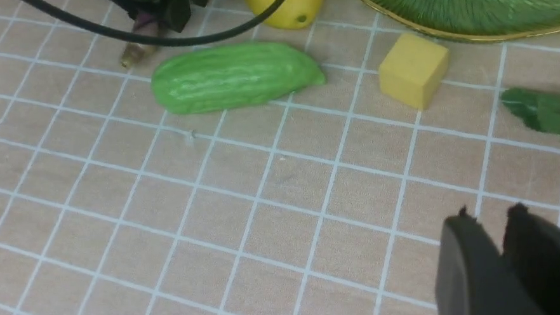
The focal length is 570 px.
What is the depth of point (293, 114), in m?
0.435
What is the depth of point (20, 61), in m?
0.518
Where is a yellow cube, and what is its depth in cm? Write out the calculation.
Pixel: (414, 63)
Opposite edges: (397, 99), (427, 40)
Size in pixels = sqrt((427 - 397)^2 + (99 - 40)^2) = 66 px
True size: about 4.6 cm
Depth = focal length * true size / size in pixels = 570 * 4.6 / 66 = 39.7 cm
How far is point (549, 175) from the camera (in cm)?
37.4
